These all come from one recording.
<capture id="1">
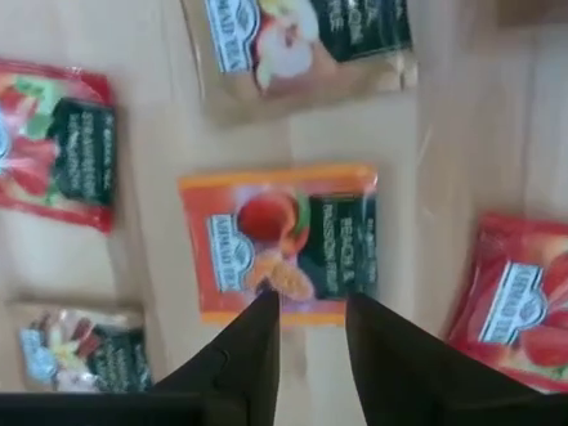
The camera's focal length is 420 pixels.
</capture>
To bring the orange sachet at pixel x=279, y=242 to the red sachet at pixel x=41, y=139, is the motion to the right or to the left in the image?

left

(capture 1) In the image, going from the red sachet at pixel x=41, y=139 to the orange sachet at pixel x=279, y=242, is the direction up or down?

down

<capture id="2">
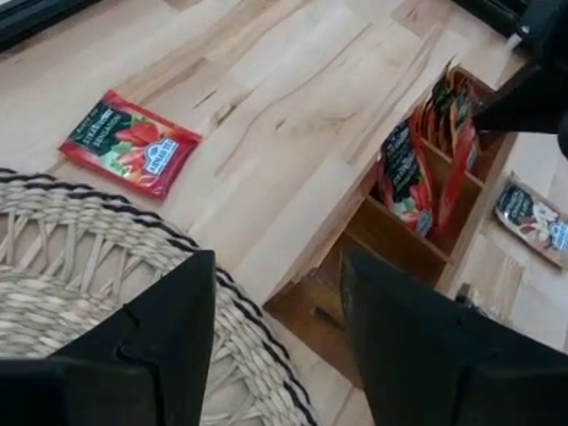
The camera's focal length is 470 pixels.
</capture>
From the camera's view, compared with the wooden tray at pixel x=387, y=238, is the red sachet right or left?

left

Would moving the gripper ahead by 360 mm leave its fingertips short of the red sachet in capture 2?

No

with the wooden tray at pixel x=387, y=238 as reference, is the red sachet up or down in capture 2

up

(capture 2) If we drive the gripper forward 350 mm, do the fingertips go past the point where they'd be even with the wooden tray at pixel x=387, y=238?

Yes

